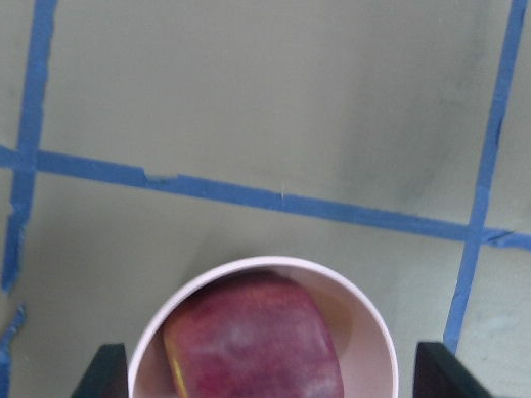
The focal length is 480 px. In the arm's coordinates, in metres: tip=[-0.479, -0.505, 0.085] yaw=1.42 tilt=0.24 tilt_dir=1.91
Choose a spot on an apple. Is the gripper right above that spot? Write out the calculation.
Apple: pixel (250, 350)
Spot straight below the gripper: (247, 333)
Error right in the picture ≈ 0.001 m
Error up in the picture ≈ -0.006 m
Picture right, in the arm's axes = (cos(yaw), sin(yaw)) = (cos(1.42), sin(1.42)) = (0.150, 0.989)
Picture up, in the arm's axes = (-sin(yaw), cos(yaw)) = (-0.989, 0.150)
Move = error right × picture right + error up × picture up = 0.001 × (0.150, 0.989) + (-0.006) × (-0.989, 0.150) = (0.006, 0.000) m
Goal = tip + move = (-0.479, -0.505) + (0.006, 0.000) = (-0.473, -0.505) m
Distance to move = √(0.006² + 0.000²) = 0.006 m
Lined up (within 0.02 m)? 0.006 < 0.02, so yes
